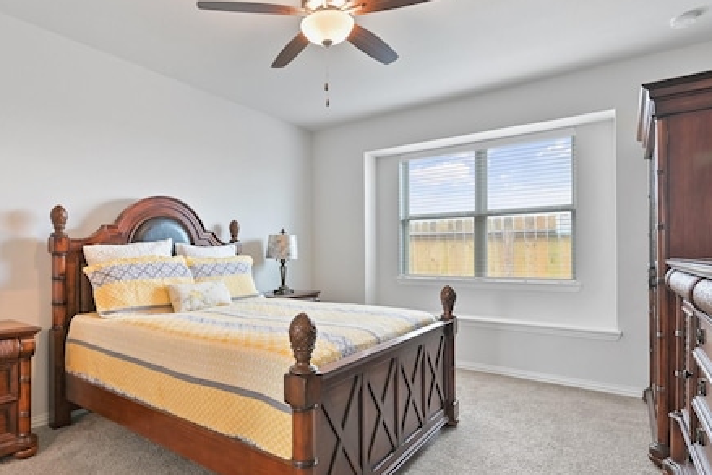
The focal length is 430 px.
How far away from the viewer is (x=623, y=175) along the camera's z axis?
3.70 metres

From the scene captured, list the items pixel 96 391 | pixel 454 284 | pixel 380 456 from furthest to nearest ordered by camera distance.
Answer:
pixel 454 284, pixel 96 391, pixel 380 456

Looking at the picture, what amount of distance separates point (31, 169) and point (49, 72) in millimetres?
717

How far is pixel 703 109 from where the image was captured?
2117mm

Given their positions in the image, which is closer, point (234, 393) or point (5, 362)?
point (234, 393)

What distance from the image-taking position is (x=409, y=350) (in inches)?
96.6

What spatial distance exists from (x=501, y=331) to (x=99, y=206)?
12.3ft

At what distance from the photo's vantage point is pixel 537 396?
3.61 meters

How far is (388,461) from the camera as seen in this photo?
7.21 ft

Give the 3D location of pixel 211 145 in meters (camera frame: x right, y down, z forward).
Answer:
(-1.43, -0.90, 4.12)

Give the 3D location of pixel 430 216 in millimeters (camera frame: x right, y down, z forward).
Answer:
(803, -231, 4917)

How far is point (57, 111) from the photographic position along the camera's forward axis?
9.69ft

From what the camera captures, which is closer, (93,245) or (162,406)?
(162,406)

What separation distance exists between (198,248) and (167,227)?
12.3 inches

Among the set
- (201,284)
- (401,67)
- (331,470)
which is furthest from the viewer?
(401,67)

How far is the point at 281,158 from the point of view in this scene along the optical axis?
5.00 m

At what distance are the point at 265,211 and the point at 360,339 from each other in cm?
296

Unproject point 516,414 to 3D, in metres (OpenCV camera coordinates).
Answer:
(1.13, 1.28, 3.20)

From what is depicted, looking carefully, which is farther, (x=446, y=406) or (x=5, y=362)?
(x=446, y=406)

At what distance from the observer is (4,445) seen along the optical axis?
221 cm

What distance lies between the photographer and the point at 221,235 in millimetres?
4227

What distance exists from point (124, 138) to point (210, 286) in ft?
4.73

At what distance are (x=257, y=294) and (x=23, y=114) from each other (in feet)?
7.08
